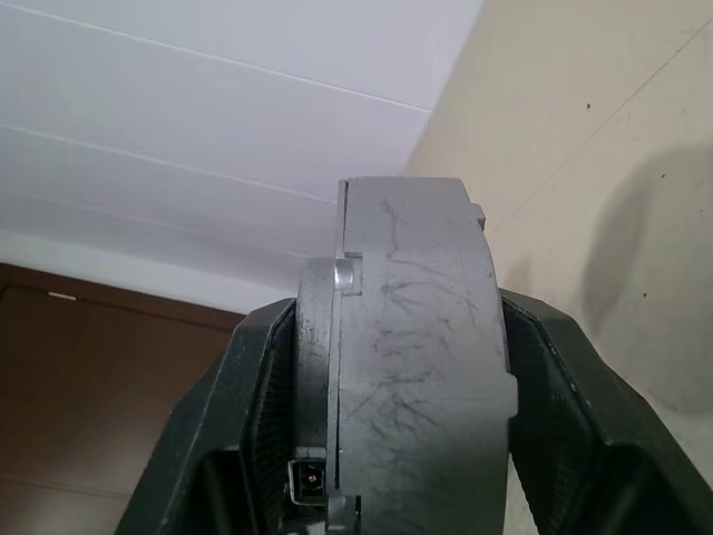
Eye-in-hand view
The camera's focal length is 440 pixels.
[request] Which one is closer to the lens, the spot at pixel 564,203 or the spot at pixel 175,417, in this image?
[reply] the spot at pixel 175,417
[request] I wonder if the spot at pixel 638,182 is further away from the camera than the spot at pixel 694,371. Yes or no?
[reply] yes
[request] Depth reading at the spot at pixel 470,275 (cm)?
[reply] 7.9 centimetres
[request] For the spot at pixel 607,134 and the spot at pixel 304,389, whose distance to the camera is larger?
[reply] the spot at pixel 607,134
[request] Estimate how far the spot at pixel 564,203 lies from the spot at pixel 607,134 in the physical scene. (in cm)
[reply] 3.8 centimetres
